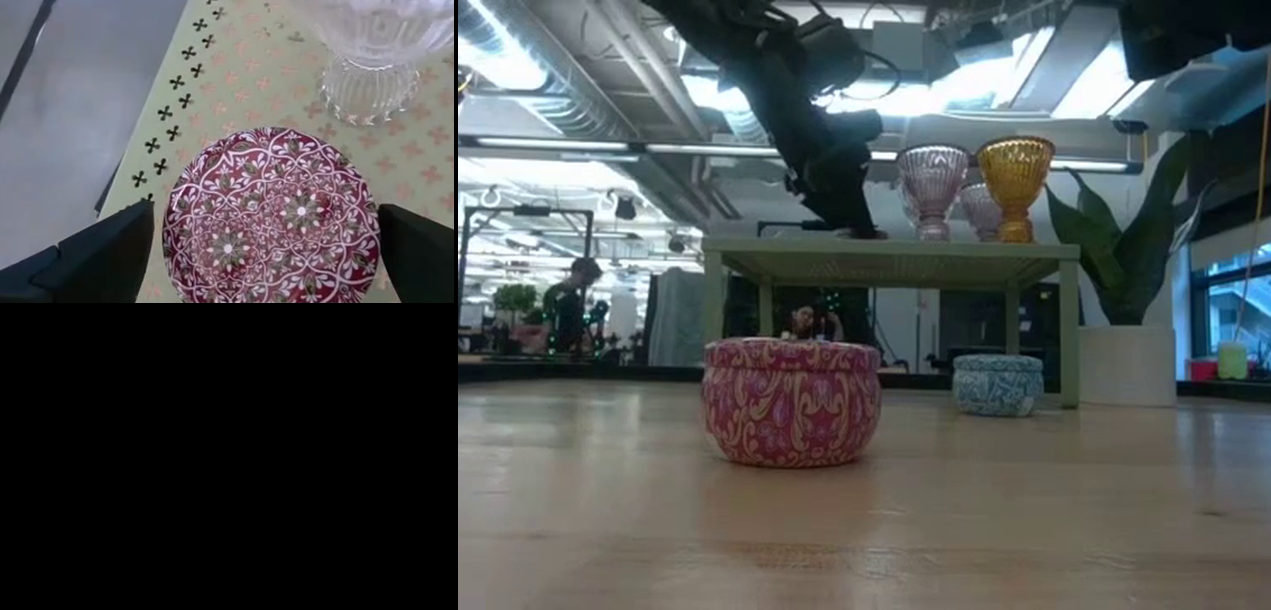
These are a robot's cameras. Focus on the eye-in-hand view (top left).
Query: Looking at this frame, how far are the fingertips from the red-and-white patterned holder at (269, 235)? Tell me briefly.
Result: The distance separating the red-and-white patterned holder at (269, 235) from the fingertips is 1.4 cm.
